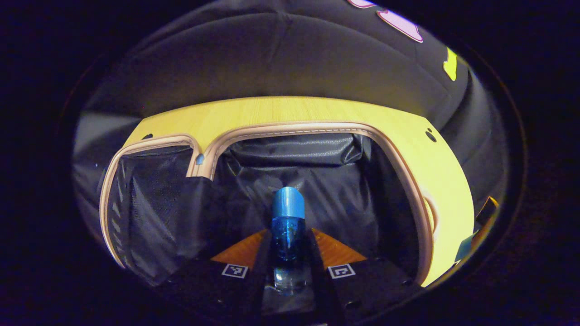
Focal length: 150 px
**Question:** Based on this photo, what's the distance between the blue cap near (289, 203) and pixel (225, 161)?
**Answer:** Somewhere around 9 cm.

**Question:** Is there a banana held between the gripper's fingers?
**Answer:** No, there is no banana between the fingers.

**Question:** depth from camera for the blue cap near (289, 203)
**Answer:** 15 cm or so.

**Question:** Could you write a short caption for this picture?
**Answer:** A gripper reaches toward a yellow-framed opening with a dark lining, with a small blue-topped bottle between its fingers.

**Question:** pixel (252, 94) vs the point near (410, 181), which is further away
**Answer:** Pixel (252, 94), I'd say.

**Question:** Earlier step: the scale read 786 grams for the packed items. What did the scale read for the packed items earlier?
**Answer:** The scale read 786 grams.

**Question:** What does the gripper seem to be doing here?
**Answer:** Handling a small bottle at a dark-lined compartment

